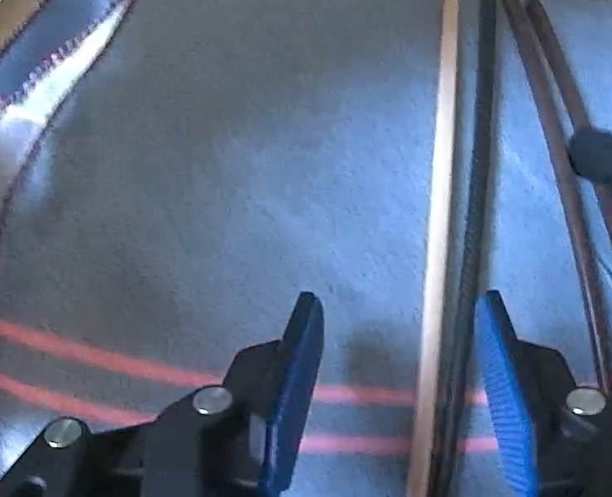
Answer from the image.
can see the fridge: No
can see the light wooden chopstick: Yes
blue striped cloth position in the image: (220, 177)
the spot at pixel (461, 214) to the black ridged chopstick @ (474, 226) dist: 0.6 centimetres
